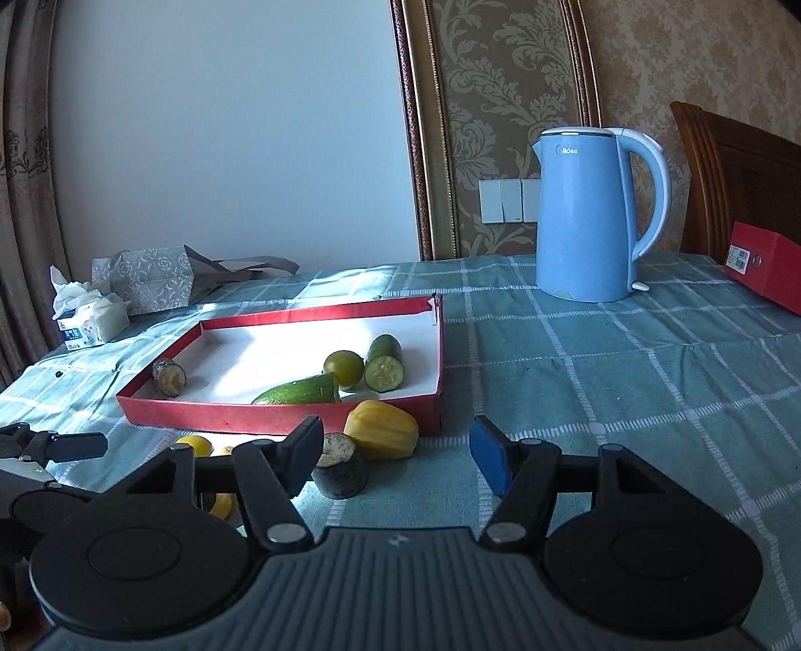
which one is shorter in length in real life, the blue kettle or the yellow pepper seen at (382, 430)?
The yellow pepper
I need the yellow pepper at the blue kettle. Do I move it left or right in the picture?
Right
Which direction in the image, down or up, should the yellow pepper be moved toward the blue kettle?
Up
